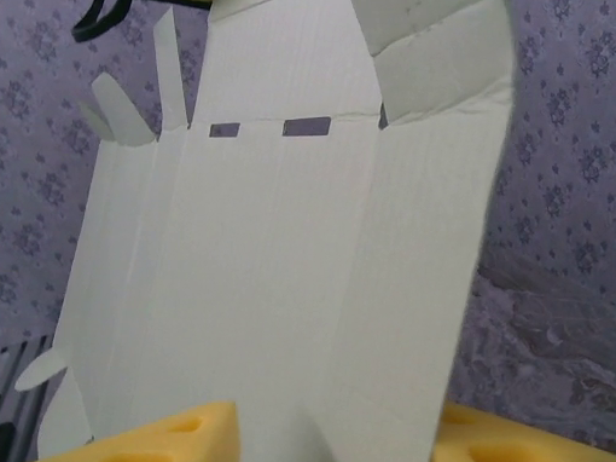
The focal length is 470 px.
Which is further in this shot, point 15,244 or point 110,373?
point 15,244

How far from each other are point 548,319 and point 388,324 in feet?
1.91

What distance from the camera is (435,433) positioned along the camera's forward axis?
0.229 feet

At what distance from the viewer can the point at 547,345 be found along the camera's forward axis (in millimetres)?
536

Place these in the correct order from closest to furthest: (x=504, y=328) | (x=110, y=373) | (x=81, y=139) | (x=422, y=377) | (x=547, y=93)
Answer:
1. (x=422, y=377)
2. (x=110, y=373)
3. (x=504, y=328)
4. (x=547, y=93)
5. (x=81, y=139)

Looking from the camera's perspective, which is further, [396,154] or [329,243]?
[329,243]

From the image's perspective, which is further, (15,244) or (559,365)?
(15,244)

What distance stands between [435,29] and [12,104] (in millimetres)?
707

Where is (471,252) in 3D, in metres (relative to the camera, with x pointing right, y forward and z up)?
(0.023, 0.067, -0.003)

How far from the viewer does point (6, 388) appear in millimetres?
645

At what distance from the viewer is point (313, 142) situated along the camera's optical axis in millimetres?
119

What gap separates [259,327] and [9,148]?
2.213ft

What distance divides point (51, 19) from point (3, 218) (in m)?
0.29

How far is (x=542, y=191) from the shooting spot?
674 mm

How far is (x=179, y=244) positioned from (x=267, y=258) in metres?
0.07

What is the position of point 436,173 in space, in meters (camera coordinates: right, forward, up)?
(0.020, 0.074, 0.009)

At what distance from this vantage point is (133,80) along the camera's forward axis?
2.161ft

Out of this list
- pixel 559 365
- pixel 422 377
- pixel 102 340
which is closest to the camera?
pixel 422 377

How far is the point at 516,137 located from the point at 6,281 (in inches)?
31.48

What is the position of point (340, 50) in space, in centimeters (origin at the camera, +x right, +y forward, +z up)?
(0.8, 11.7, 4.5)

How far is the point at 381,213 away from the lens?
8.5 centimetres

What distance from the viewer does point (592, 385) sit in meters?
0.47

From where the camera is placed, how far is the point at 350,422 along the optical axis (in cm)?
8.3
